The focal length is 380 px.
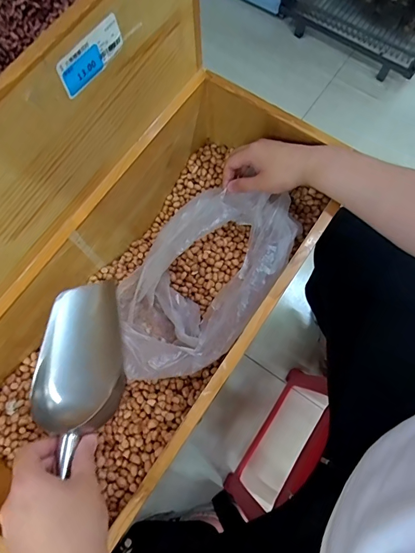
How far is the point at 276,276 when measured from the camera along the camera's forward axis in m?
0.50

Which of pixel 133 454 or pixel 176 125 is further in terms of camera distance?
pixel 176 125

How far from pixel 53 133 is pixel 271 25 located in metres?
1.38

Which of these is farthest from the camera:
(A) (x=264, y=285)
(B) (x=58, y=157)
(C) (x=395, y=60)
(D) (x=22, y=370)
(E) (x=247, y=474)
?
(C) (x=395, y=60)

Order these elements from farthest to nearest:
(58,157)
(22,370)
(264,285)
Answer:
1. (22,370)
2. (264,285)
3. (58,157)

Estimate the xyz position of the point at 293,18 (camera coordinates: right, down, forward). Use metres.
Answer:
(0.311, -0.932, 1.391)

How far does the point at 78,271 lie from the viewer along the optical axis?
0.58m

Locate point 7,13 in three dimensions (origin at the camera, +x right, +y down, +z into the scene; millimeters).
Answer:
(-257, -337, 493)

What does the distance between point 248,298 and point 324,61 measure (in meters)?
1.25

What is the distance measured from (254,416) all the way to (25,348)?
0.69m

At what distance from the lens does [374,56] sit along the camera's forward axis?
1.33 metres

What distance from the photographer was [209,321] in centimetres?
51.4

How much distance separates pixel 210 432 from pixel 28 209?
32.20 inches

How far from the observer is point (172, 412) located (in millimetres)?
518

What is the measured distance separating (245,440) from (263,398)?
0.12m

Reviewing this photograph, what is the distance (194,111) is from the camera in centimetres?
59.5

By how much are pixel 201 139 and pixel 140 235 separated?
0.20 m

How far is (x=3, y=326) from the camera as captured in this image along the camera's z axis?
54.5 cm

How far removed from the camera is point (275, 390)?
106.0cm

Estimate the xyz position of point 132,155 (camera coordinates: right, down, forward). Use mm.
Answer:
(-100, -161, 514)

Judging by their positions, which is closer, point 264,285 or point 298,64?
point 264,285

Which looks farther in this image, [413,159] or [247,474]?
[413,159]

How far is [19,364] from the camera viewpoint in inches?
22.01
